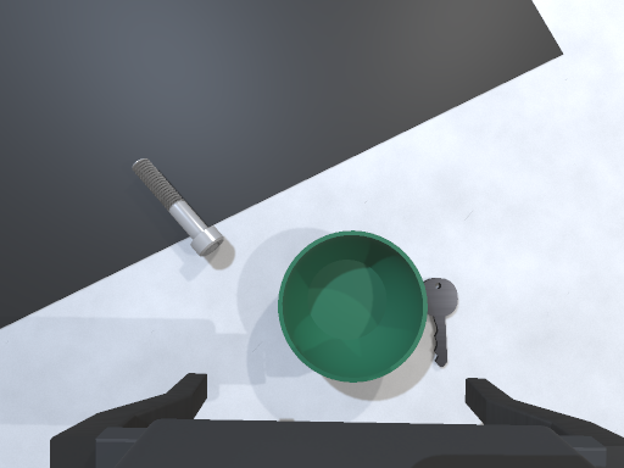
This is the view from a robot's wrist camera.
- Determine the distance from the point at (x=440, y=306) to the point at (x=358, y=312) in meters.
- 0.051 m
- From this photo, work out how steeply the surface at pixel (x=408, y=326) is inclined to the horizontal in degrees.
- 70 deg
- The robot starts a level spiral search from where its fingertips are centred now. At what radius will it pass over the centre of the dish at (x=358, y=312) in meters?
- 0.032 m
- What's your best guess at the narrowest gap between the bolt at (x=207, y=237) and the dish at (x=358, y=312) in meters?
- 0.048 m
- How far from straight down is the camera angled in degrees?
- 5 deg
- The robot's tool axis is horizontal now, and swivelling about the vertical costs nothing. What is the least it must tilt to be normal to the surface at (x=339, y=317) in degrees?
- 90 deg
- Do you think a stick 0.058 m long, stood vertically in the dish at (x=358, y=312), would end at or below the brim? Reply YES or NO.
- NO
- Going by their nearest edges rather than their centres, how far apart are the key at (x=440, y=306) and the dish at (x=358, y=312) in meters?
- 0.014 m
